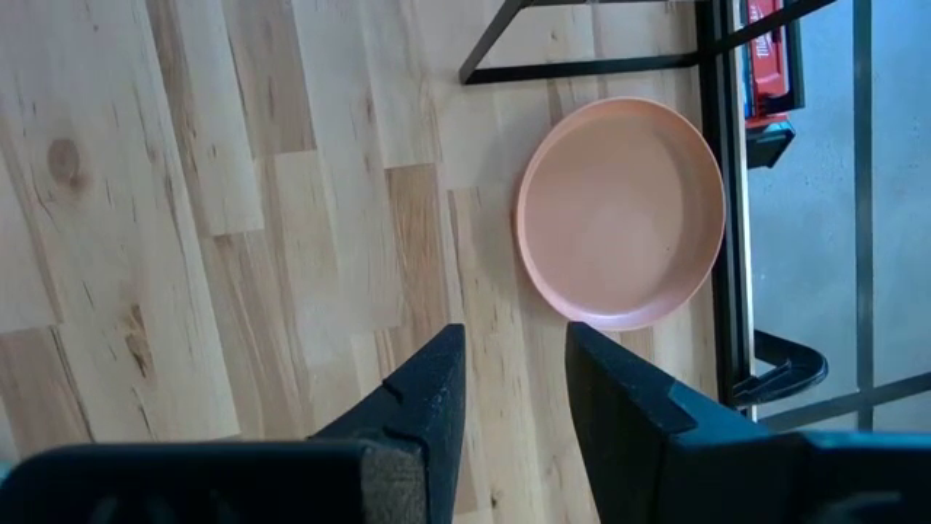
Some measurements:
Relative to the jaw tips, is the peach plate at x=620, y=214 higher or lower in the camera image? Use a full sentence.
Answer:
In the camera image, the peach plate at x=620, y=214 appears higher than the jaw tips.
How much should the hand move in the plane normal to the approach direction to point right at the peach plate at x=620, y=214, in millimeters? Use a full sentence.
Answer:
The in-plane displacement from the gripper axis to the peach plate at x=620, y=214 amounts to 113 millimeters right and 46 millimeters down.
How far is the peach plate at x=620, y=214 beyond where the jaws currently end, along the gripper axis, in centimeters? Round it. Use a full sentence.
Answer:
The remaining forward travel before the fingers are even with the peach plate at x=620, y=214 is 29 centimeters.
